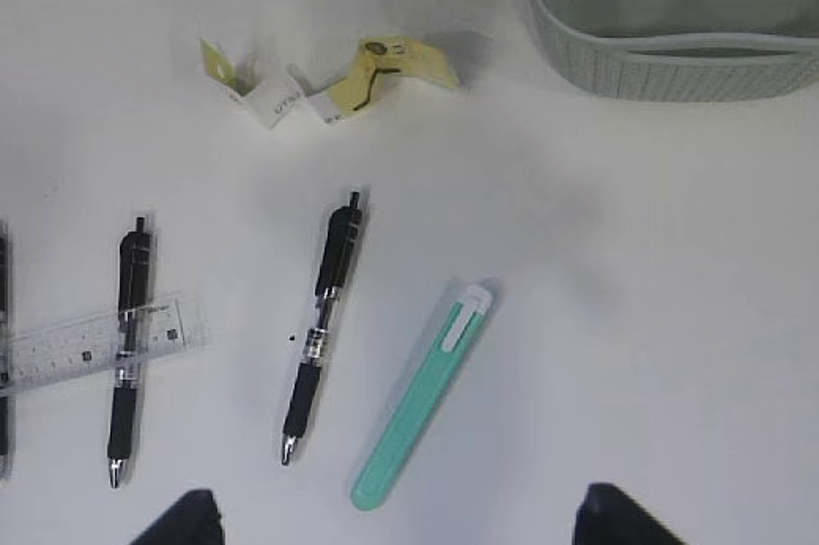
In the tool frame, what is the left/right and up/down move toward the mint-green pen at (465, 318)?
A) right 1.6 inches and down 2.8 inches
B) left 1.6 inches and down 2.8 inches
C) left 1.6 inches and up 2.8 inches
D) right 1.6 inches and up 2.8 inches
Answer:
A)
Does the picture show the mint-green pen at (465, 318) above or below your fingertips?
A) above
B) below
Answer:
A)
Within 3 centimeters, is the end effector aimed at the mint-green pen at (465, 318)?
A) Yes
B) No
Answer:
B)
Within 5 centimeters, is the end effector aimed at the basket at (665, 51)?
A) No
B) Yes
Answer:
A)
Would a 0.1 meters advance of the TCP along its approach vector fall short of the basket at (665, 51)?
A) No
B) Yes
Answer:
B)
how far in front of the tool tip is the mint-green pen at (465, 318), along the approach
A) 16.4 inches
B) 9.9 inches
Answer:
B)
